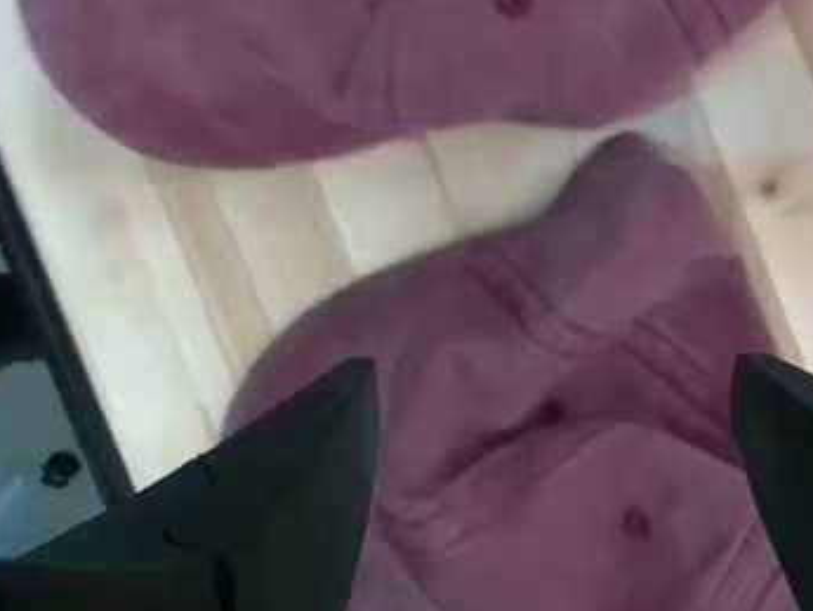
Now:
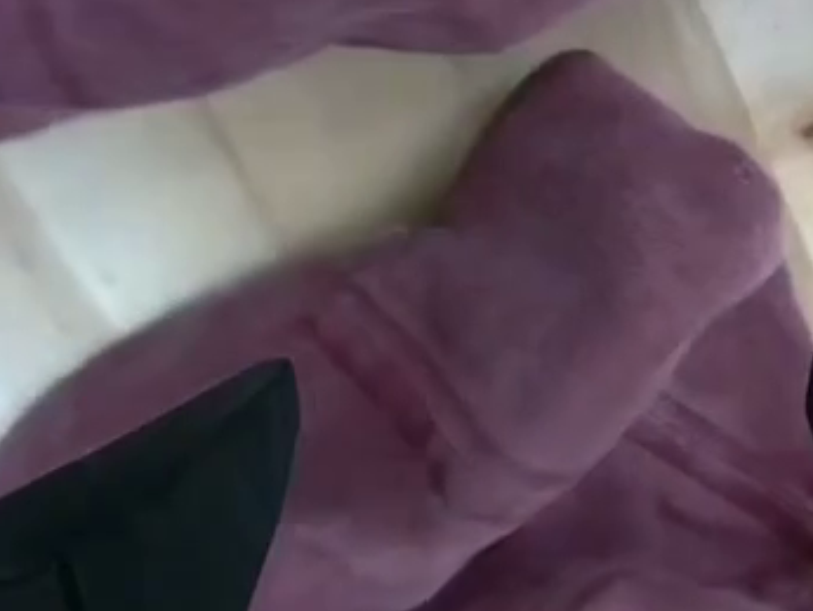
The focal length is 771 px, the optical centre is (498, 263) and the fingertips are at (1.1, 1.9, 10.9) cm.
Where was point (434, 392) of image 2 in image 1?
[527, 290]
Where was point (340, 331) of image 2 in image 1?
[483, 267]
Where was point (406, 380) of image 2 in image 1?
[516, 286]
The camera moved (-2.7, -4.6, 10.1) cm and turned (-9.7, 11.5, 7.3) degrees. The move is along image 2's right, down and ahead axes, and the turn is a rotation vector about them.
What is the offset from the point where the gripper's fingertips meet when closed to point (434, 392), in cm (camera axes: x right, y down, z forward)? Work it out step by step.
Same point in image 1: (527, 290)
Lens distortion: small
With the camera's turn undone = (527, 290) rotated by (9.7, -11.5, -7.3) degrees = (366, 164)
Parallax in y = 164 − 392 = -228 px
Pixels from centre = 164 − 263 = -99 px
Depth = (focal length × move down − pixels from centre × move ahead) ÷ parallax = (771 × (-4.6) − (-99) × 10.1) ÷ (-228) = (-3546.6 − (-999.9)) ÷ (-228) = -2546.7 ÷ (-228) = 11.2 cm
Right of the camera = (x − centre x) × depth ÷ focal length = (434 − 498) × 11.2 ÷ 771 = -0.9 cm
Down from the camera = (y − centre y) × depth ÷ focal length = (392 − 263) × 11.2 ÷ 771 = 1.9 cm
From the fingertips = (right, down, depth) − fingertips = (-0.9, 1.9, 11.2) − (1.1, 1.9, 10.9) = (-2.0, 0.0, 0.3) cm
Between the fingers? yes
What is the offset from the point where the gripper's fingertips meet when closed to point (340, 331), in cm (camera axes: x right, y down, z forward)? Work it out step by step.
Same point in image 1: (483, 267)
Lens distortion: small
With the camera's turn undone = (483, 267) rotated by (9.7, -11.5, -7.3) degrees = (316, 146)
Parallax in y = 146 − 331 = -185 px
Pixels from centre = 146 − 263 = -117 px
Depth = (focal length × move down − pixels from centre × move ahead) ÷ parallax = (771 × (-4.6) − (-117) × 10.1) ÷ (-185) = (-3546.6 − (-1181.7)) ÷ (-185) = -2364.9 ÷ (-185) = 12.8 cm
Right of the camera = (x − centre x) × depth ÷ focal length = (340 − 498) × 12.8 ÷ 771 = -2.6 cm
Down from the camera = (y − centre y) × depth ÷ focal length = (331 − 263) × 12.8 ÷ 771 = 1.1 cm
From the fingertips = (right, down, depth) − fingertips = (-2.6, 1.1, 12.8) − (1.1, 1.9, 10.9) = (-3.7, -0.8, 1.9) cm
Between the fingers? no
